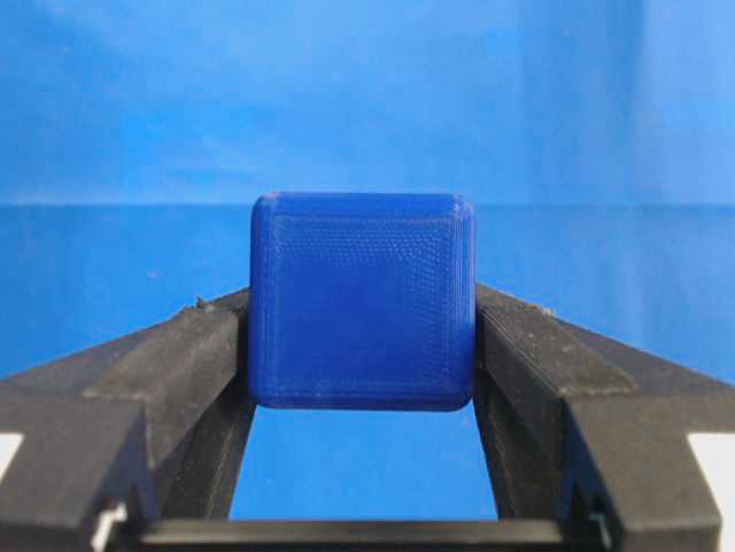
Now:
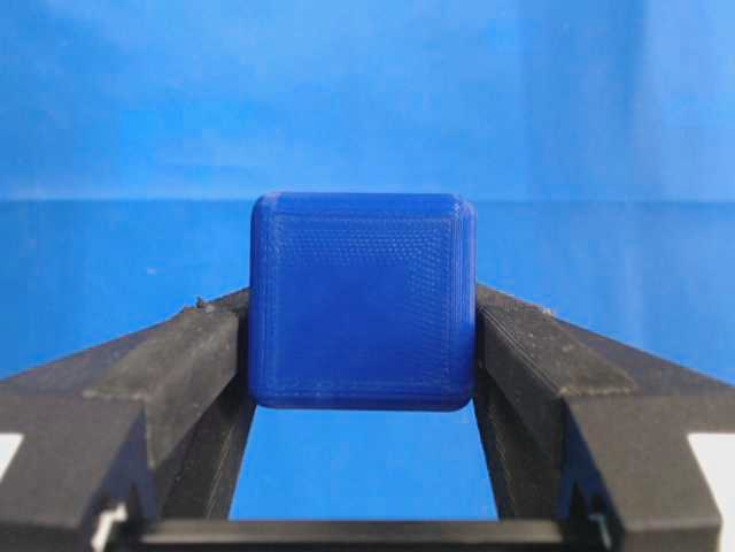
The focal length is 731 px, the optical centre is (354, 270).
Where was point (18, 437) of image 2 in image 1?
on the gripper
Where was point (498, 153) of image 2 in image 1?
[498, 156]
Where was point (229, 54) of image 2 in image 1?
[228, 57]
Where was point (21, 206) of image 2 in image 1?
[21, 210]
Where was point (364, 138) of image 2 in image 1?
[363, 141]
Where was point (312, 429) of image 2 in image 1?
[312, 432]
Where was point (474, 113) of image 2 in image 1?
[474, 116]
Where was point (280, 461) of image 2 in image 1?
[280, 464]
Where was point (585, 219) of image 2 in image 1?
[584, 221]
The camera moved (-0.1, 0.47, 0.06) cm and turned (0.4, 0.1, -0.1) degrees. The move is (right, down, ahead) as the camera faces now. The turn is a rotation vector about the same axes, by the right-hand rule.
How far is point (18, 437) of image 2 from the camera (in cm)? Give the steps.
Same point in image 1: it moves with the camera, so can't triangulate
Depth by eye ≈ 9.1 cm
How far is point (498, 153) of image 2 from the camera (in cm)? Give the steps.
Same point in image 1: (498, 156)
Lens distortion: small
Without the rotation = (498, 156) rotated by (-0.4, -0.1, 0.1) degrees = (497, 162)
Disparity in y = 162 - 153 = 9 px, too small to triangulate
Depth by eye ≈ 40.1 cm
